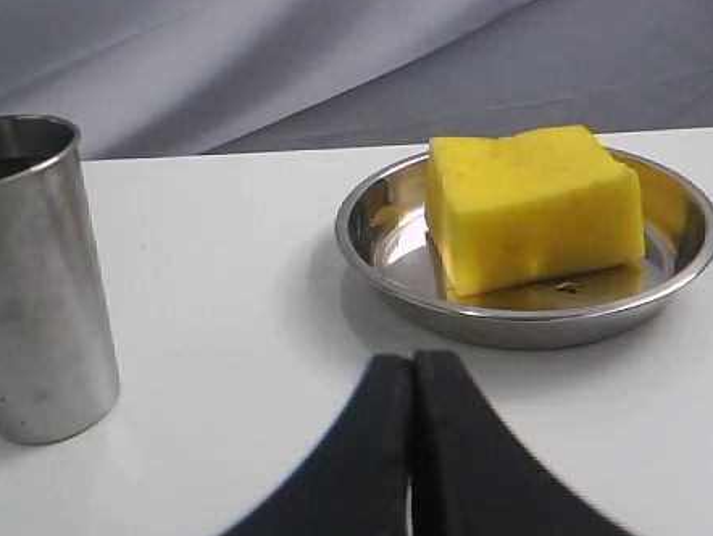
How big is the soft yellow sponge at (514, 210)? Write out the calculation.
Physical size ≈ 13.5 cm
Edges: (426, 218), (640, 199)
Size in pixels = √((640 - 426)² + (218 - 199)²) = 215 px
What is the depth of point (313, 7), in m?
1.027
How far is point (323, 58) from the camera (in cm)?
106.7
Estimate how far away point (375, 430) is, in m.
0.090
